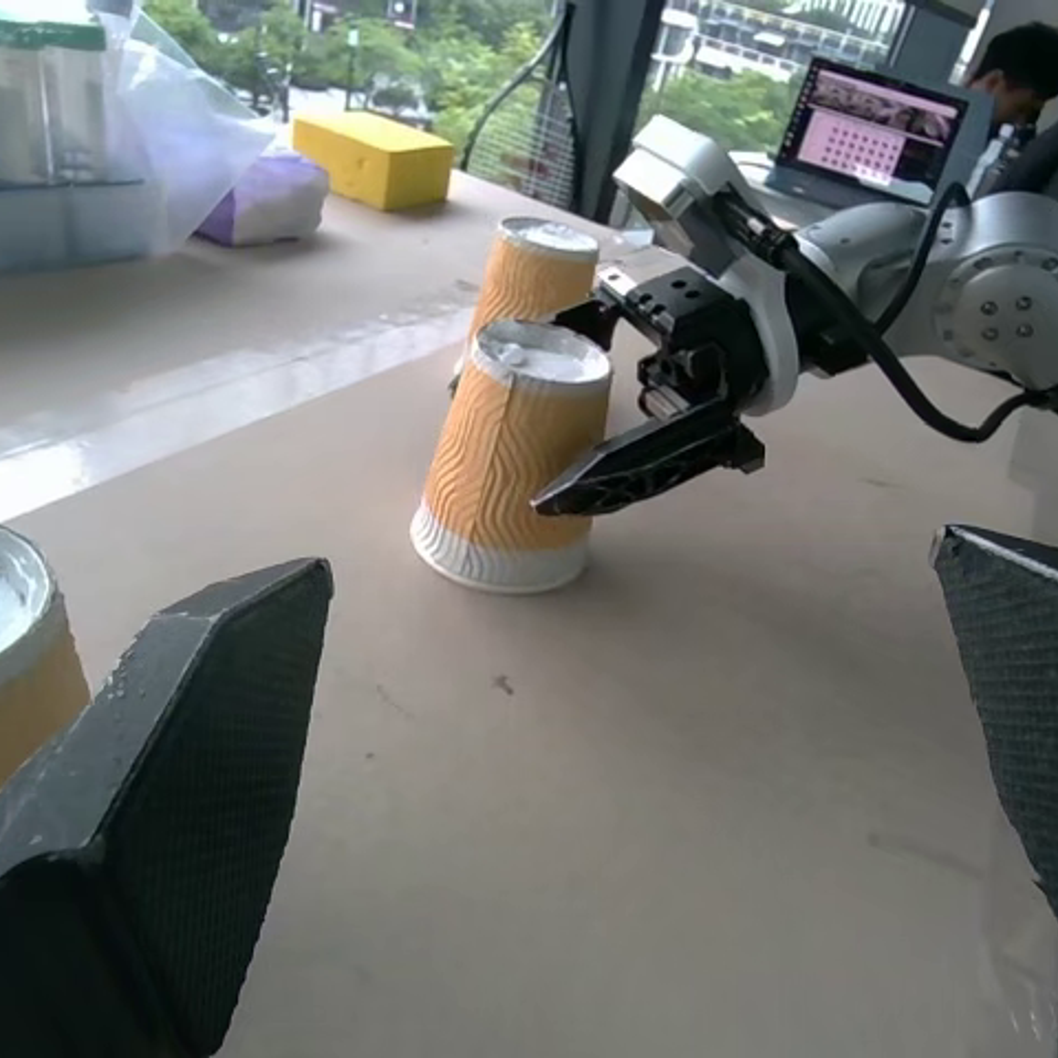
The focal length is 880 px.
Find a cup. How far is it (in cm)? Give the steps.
Pixel: (536, 386)
Edges: (493, 589), (529, 324)
Size in the image = √((529 - 493)² + (589 - 324)²) = 267 px
Real size ≈ 9.6 cm
Distance = focal length × real size / size in the image = 880 × 9.6 / 267 = 31.6 cm
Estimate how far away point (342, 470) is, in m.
0.36
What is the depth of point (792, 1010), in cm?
20.7
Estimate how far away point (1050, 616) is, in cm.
7.7
